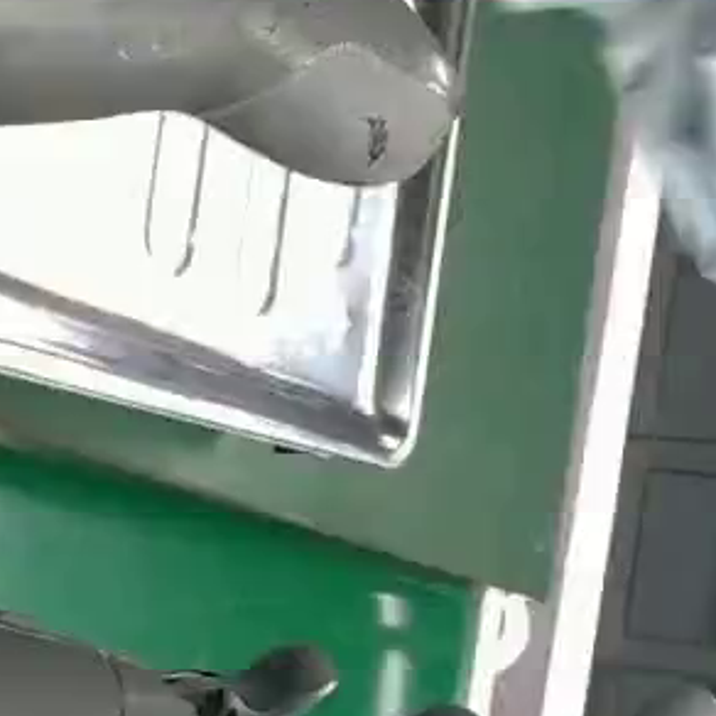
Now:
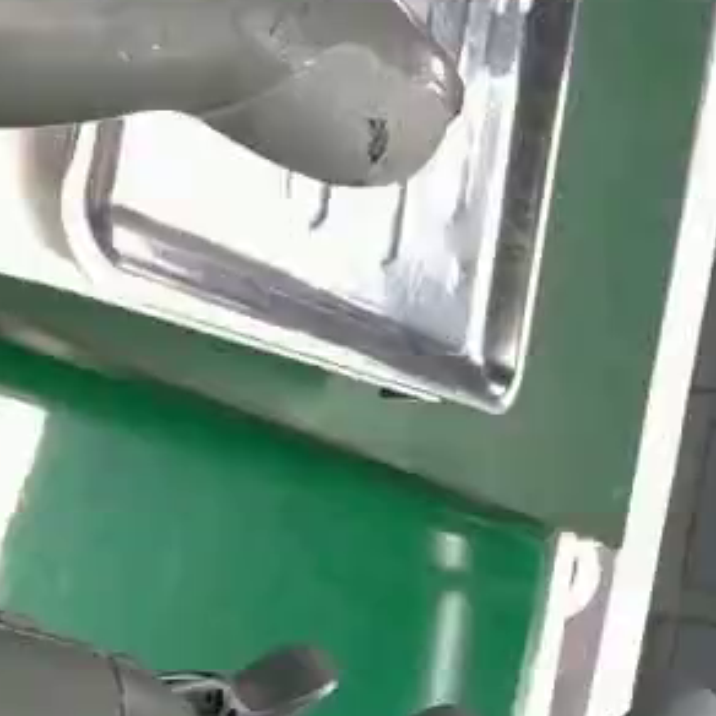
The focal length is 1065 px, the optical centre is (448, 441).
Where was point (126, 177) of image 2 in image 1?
out of view
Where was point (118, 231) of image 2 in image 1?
out of view
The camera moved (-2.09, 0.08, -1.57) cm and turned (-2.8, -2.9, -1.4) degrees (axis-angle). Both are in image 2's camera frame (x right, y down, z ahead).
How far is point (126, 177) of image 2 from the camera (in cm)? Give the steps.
Same point in image 1: out of view, so can't triangulate
Estimated depth ≈ 25.8 cm
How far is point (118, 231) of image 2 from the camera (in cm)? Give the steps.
Same point in image 1: out of view, so can't triangulate
Estimated depth ≈ 25.6 cm
